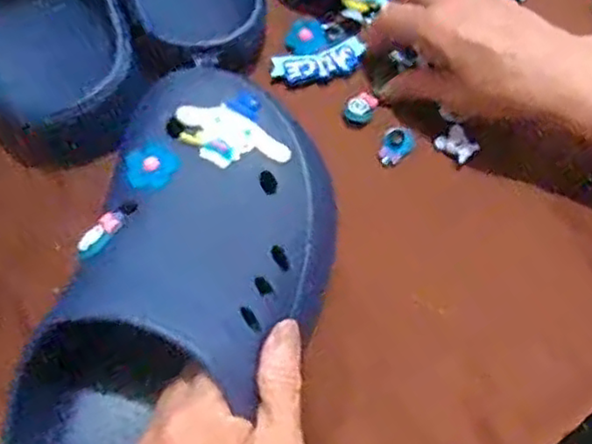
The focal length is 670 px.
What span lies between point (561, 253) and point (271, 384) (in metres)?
0.192

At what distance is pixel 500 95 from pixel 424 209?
0.280ft

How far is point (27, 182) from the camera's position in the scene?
0.434m

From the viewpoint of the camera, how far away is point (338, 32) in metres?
0.444

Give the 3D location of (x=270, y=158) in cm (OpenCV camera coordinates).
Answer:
(-1.2, -3.3, 35.6)

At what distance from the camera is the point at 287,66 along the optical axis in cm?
43.3

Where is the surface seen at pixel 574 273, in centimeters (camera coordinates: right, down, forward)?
(16.2, 3.0, 36.9)

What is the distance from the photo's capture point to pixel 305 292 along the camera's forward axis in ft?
1.108

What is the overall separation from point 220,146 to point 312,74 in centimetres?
11.0

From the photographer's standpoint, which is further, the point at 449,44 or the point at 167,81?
the point at 167,81

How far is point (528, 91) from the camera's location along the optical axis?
13.42 inches

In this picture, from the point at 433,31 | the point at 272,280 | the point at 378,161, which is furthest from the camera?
the point at 378,161

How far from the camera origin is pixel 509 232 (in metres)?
0.385

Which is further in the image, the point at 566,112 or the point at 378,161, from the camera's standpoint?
the point at 378,161

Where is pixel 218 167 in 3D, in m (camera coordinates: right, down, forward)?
(-0.038, -0.027, 0.347)

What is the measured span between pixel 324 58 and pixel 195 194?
0.148 meters

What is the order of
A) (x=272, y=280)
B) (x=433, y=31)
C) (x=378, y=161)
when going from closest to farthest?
(x=272, y=280), (x=433, y=31), (x=378, y=161)

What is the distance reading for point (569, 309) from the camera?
370 mm

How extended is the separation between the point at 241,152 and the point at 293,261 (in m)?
0.063

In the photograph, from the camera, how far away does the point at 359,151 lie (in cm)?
41.6

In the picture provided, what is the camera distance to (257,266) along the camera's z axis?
0.328m

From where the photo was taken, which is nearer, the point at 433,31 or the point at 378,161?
the point at 433,31

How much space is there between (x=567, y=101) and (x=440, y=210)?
100mm
